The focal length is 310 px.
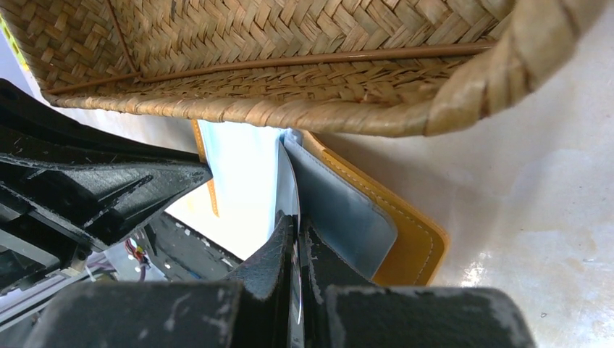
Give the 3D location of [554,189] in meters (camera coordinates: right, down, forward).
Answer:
(0.071, 0.004, 0.088)

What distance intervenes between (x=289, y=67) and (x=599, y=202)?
107 millimetres

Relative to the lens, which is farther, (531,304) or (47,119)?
(47,119)

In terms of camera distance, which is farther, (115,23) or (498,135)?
(115,23)

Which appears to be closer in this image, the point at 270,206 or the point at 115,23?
the point at 270,206

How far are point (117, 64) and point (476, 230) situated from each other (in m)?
0.242

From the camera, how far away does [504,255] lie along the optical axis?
106mm

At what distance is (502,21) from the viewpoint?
78 millimetres

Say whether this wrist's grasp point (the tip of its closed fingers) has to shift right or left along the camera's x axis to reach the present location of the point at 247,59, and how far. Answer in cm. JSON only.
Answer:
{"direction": "left", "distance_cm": 2.4}

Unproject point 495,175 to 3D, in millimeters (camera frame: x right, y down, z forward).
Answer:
(59, 0, 97)

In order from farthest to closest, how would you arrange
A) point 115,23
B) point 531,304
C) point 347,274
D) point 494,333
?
point 115,23, point 531,304, point 347,274, point 494,333

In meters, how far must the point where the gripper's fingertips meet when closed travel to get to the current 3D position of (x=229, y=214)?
0.096

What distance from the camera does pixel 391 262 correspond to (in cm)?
12.0

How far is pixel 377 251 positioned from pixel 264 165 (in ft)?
0.276

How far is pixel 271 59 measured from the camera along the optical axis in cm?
13.1

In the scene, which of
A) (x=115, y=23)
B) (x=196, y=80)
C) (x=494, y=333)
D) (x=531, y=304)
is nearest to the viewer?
(x=494, y=333)

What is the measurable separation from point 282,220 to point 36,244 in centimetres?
15.1

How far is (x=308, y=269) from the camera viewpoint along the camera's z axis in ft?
0.276

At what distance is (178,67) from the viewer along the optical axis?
186 mm

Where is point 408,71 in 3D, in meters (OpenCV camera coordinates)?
(0.028, -0.029, 0.087)

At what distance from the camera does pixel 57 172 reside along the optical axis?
0.174m

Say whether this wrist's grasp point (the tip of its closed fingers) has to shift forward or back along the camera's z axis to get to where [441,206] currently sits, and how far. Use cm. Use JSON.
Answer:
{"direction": "back", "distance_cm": 3.5}

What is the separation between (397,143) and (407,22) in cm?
4.1

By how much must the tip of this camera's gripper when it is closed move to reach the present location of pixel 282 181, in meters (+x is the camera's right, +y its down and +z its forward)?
(-0.008, -0.018, 0.007)

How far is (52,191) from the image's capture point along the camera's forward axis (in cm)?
17.6

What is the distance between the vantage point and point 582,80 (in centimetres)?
7.5
